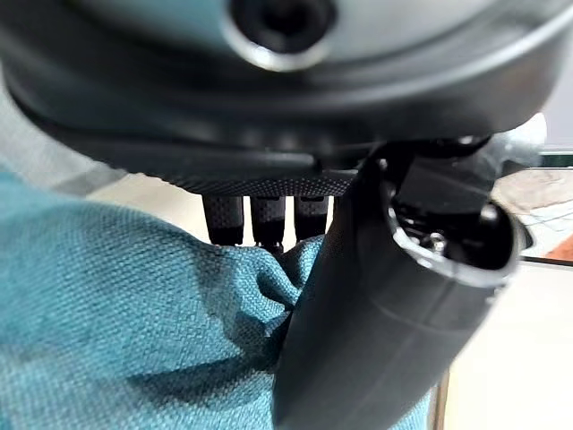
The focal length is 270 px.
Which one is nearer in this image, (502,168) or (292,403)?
(502,168)

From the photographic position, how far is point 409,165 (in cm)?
6.4

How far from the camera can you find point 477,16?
0.045 m

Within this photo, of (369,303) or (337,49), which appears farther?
(369,303)

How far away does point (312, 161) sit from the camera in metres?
0.072

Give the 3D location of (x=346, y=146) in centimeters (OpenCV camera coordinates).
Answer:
(1.1, -1.9, 6.5)

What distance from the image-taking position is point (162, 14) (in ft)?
0.141

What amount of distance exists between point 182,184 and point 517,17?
0.297 ft

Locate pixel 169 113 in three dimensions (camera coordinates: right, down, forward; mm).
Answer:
(-27, -23, 57)

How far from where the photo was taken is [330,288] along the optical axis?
0.266 ft

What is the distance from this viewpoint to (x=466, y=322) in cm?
6.8

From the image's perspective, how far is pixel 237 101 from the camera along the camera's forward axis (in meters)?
0.055

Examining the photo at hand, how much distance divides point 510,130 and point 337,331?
0.069 metres

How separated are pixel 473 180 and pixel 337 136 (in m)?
0.035

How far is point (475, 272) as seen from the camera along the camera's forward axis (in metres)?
0.061

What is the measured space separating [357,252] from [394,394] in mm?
47

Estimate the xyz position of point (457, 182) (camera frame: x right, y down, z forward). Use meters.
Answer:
(0.038, -0.010, 0.066)

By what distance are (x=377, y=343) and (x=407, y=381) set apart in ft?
0.056

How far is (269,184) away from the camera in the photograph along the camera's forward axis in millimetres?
86
